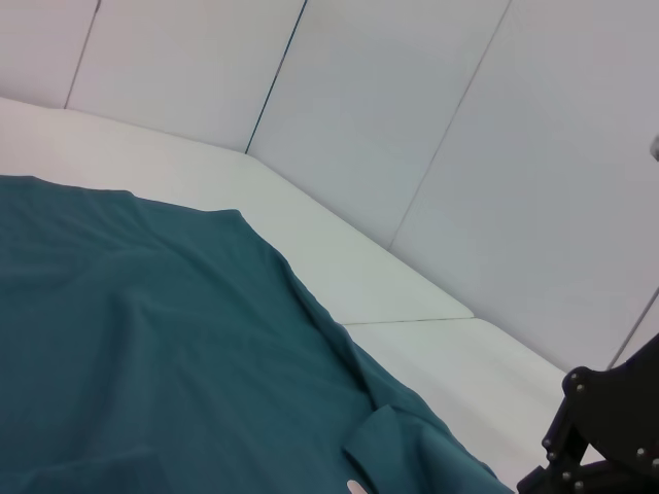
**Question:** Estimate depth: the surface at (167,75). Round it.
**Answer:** 106 centimetres.

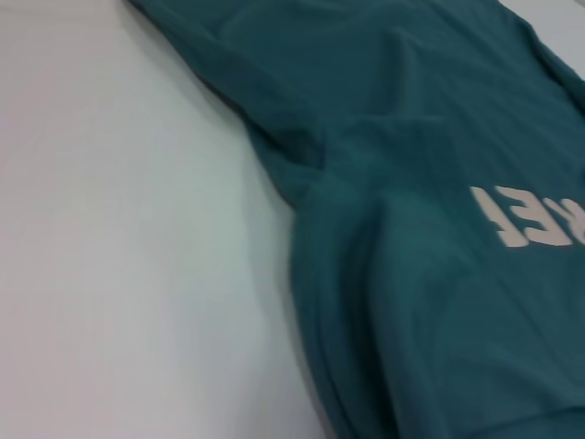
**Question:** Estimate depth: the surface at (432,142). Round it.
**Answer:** 34 centimetres.

